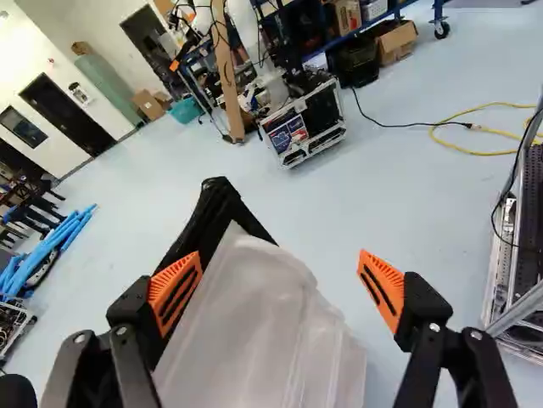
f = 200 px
Operator: Give me the depth of the spot at [62, 108].
Options: 2.70 m | 9.13 m | 1.47 m | 4.97 m
Robot: 4.97 m
Operator: How much farther than the wheeled case @ [304, 123] is the spot at [80, 51] from the camera?
Options: 3.43 m | 0.71 m | 7.51 m | 1.57 m
Robot: 3.43 m
Operator: Estimate the camera's range to the spot at [238, 74].
Options: 2.24 m | 1.02 m | 4.92 m | 0.46 m
Robot: 2.24 m
Operator: What is the depth value of the spot at [498, 79]?
Options: 5.65 m | 1.27 m | 2.68 m | 0.60 m
Robot: 1.27 m
